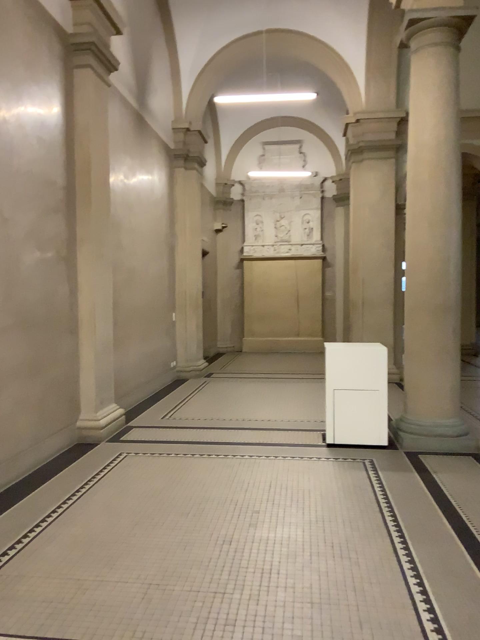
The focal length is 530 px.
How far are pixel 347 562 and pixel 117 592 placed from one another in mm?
1255

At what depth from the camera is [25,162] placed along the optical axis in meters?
4.55

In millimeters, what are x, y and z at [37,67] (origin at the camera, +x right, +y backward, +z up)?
(-1801, -4688, 2218)

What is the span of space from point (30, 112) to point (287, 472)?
3806 millimetres

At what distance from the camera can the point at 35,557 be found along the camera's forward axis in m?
3.06

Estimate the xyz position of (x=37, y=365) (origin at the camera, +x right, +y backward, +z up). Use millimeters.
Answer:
(-1826, -4754, -421)

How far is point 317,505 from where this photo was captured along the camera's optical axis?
3783mm

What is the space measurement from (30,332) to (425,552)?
3.53 m

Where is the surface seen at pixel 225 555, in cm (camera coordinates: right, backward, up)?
(-9, -307, -137)

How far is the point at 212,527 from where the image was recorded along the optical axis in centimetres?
343

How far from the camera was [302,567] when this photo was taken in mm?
2924

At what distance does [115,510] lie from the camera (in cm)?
371

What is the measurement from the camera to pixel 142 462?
476 cm

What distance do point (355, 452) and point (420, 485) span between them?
950 mm

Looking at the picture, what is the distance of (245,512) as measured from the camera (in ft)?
12.0

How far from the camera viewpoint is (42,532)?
338cm
